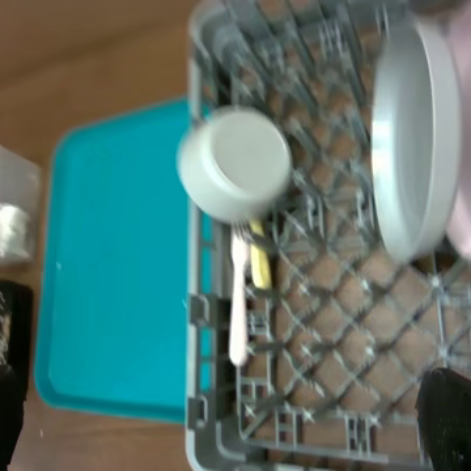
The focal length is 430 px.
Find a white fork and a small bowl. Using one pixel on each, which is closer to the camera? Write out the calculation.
White fork: at (240, 309), depth ≈ 46.1 cm
Small bowl: at (233, 165), depth ≈ 40.4 cm
Comparison: 40.4 < 46.1
Closer: small bowl
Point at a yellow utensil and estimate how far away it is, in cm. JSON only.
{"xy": [259, 261], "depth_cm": 45.4}
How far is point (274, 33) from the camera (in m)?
0.503
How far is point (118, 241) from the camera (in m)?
0.603
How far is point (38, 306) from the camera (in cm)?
65.2
